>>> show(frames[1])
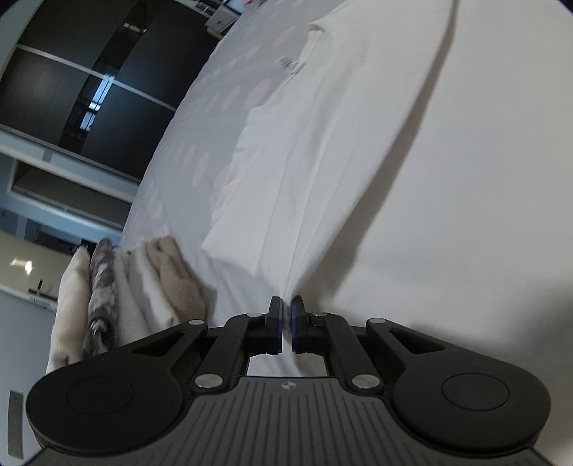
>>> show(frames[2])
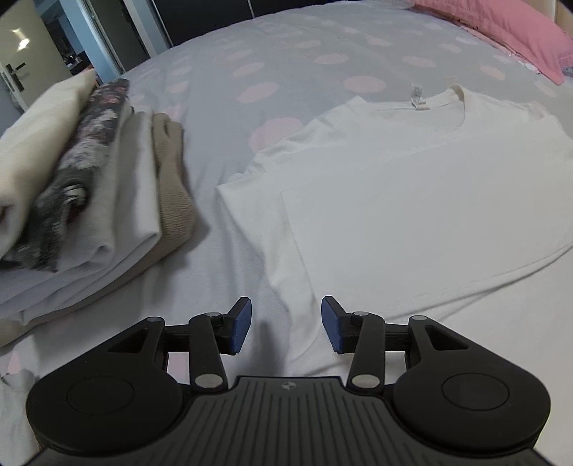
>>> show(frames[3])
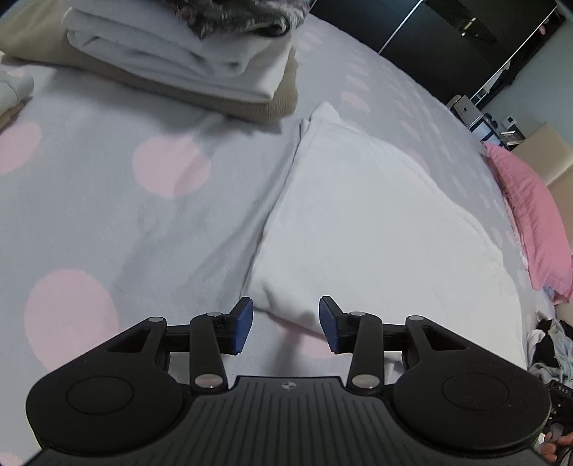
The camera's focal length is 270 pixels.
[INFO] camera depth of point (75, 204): 161 mm.
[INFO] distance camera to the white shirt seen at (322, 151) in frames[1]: 203 mm.
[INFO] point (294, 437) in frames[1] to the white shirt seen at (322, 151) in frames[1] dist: 196 mm.
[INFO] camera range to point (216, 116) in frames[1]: 547 mm.
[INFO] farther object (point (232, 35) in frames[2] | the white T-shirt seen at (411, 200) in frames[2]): Point (232, 35) in frames[2].
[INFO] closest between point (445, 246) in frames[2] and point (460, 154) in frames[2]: Point (445, 246) in frames[2].
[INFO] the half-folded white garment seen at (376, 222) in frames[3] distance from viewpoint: 297 mm.
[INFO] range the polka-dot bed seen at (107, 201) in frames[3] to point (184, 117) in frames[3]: 121 mm.
